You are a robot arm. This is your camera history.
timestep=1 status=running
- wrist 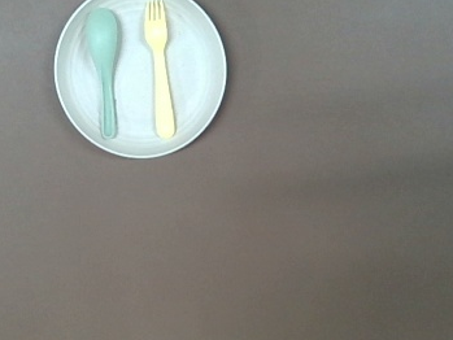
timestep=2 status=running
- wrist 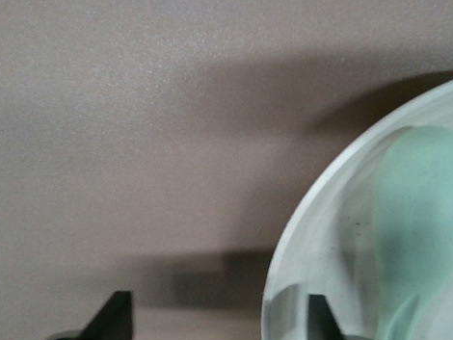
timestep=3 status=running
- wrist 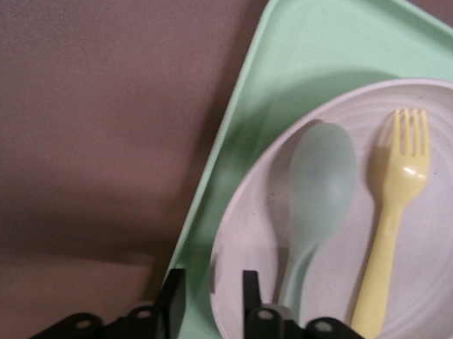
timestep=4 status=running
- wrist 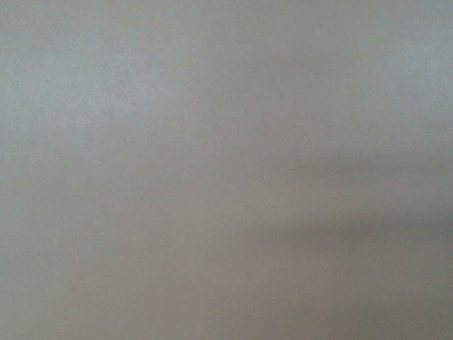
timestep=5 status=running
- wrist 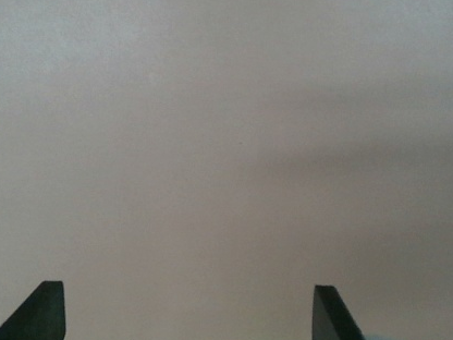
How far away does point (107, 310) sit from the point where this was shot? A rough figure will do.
~68 centimeters.

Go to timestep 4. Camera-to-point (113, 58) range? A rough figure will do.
~59 centimeters.

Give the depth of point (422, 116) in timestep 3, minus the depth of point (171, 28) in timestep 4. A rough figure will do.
-41 centimeters.

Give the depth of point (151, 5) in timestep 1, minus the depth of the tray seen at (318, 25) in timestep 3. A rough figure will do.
41 centimeters.

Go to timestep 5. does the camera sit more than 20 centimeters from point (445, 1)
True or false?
True.

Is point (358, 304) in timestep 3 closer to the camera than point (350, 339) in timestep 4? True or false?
True.

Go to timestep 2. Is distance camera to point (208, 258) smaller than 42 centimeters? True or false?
True.

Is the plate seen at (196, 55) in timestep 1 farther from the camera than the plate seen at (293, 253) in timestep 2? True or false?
True.

